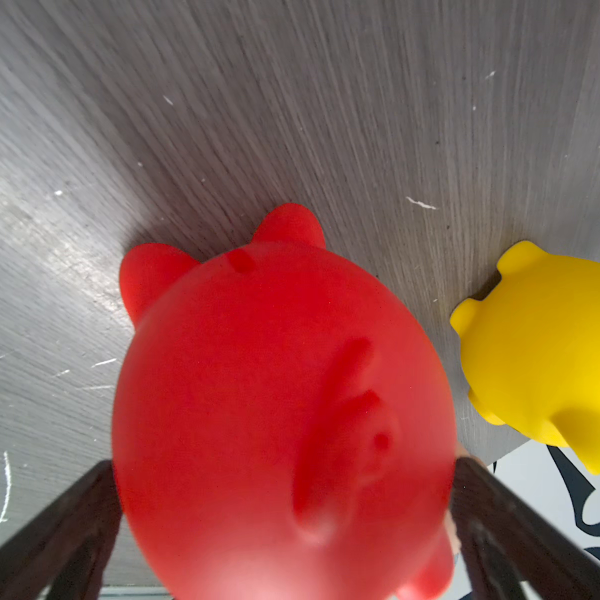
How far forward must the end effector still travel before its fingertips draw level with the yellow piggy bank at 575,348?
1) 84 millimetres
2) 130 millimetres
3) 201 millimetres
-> 1)
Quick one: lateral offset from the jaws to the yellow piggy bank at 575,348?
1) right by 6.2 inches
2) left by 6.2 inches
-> 1)
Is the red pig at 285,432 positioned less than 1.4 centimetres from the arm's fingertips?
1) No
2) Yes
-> 1)
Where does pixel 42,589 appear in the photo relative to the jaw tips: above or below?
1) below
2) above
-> 1)
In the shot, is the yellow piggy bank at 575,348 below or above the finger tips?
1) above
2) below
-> 1)
